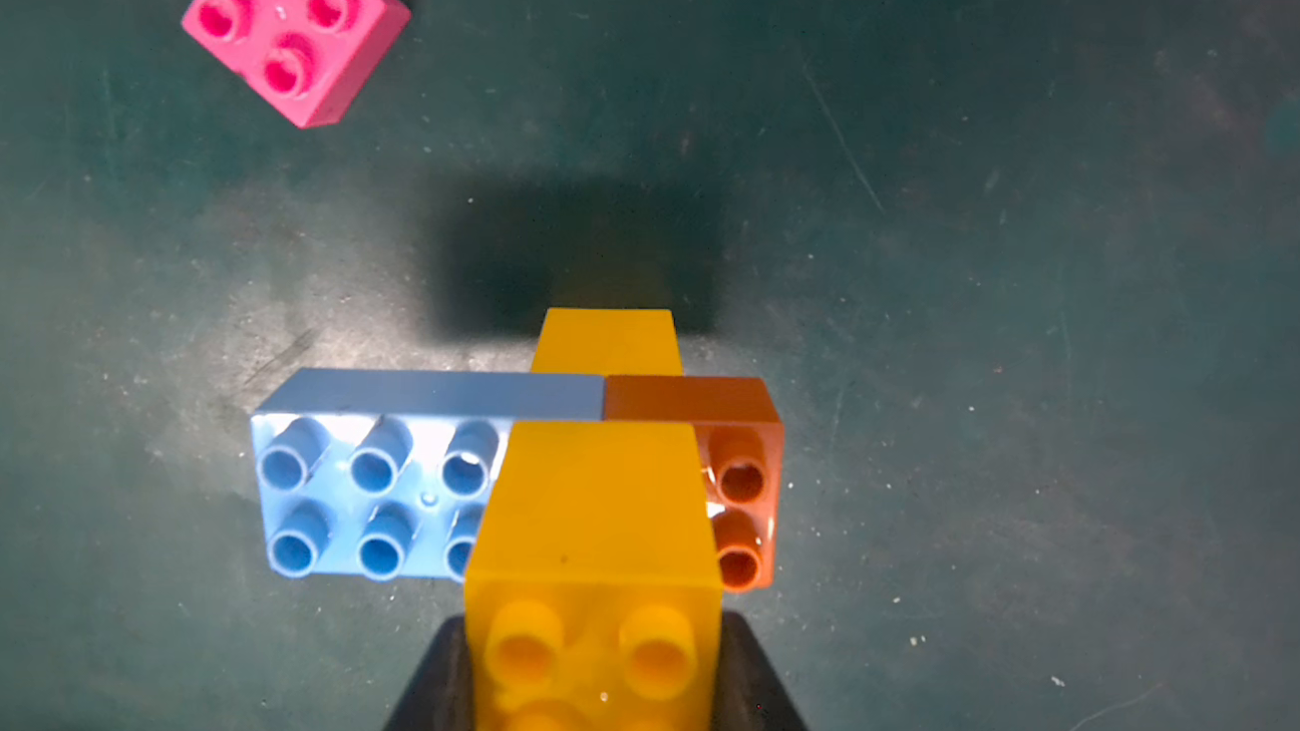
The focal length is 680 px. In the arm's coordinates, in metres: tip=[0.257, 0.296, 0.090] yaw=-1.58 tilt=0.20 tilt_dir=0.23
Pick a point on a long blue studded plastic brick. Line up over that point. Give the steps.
Long blue studded plastic brick: pixel (369, 495)
Spot straight below the gripper: (578, 660)
Gap right in the picture ≈ -0.037 m
Gap up in the picture ≈ 0.009 m
Picture right, in the arm's axes = (cos(yaw), sin(yaw)) = (cos(-1.58), sin(-1.58)) = (-0.009, -1.000)
Picture up, in the arm's axes = (-sin(yaw), cos(yaw)) = (1.000, -0.009)
Move = gap right * picture right + gap up * picture up = -0.037 * (-0.009, -1.000) + 0.009 * (1.000, -0.009) = (0.009, 0.037) m
Goal = tip + move = (0.257, 0.296) + (0.009, 0.037) = (0.266, 0.333) m
Distance to move = sqrt(0.009^2 + 0.037^2) = 0.038 m
Lined up to begin with (within 0.02 m)? 0.038 >= 0.02, so no
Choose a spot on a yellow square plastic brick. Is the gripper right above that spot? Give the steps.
Yellow square plastic brick: pixel (597, 684)
Spot straight below the gripper: (578, 660)
Gap right in the picture ≈ 0.003 m
Gap up in the picture ≈ 0.010 m (as if seen from straight overhead; perspective puts the point's pixel below the landing spot)
Picture right, in the arm's axes = (cos(yaw), sin(yaw)) = (cos(-1.58), sin(-1.58)) = (-0.009, -1.000)
Picture up, in the arm's axes = (-sin(yaw), cos(yaw)) = (1.000, -0.009)
Move = gap right * picture right + gap up * picture up = 0.003 * (-0.009, -1.000) + 0.010 * (1.000, -0.009) = (0.010, -0.003) m
Goal = tip + move = (0.257, 0.296) + (0.010, -0.003) = (0.267, 0.293) m
Distance to move = sqrt(0.010^2 + (-0.003)^2) = 0.010 m
Lined up (within 0.02 m)? 0.010 < 0.02, so yes
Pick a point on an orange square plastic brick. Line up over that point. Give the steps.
Orange square plastic brick: pixel (740, 486)
Spot straight below the gripper: (578, 660)
Gap right in the picture ≈ 0.026 m
Gap up in the picture ≈ 0.011 m
Picture right, in the arm's axes = (cos(yaw), sin(yaw)) = (cos(-1.58), sin(-1.58)) = (-0.009, -1.000)
Picture up, in the arm's axes = (-sin(yaw), cos(yaw)) = (1.000, -0.009)
Move = gap right * picture right + gap up * picture up = 0.026 * (-0.009, -1.000) + 0.011 * (1.000, -0.009) = (0.011, -0.026) m
Goal = tip + move = (0.257, 0.296) + (0.011, -0.026) = (0.268, 0.270) m
Distance to move = sqrt(0.011^2 + (-0.026)^2) = 0.028 m
Lined up to begin with (within 0.02 m)? 0.028 >= 0.02, so no
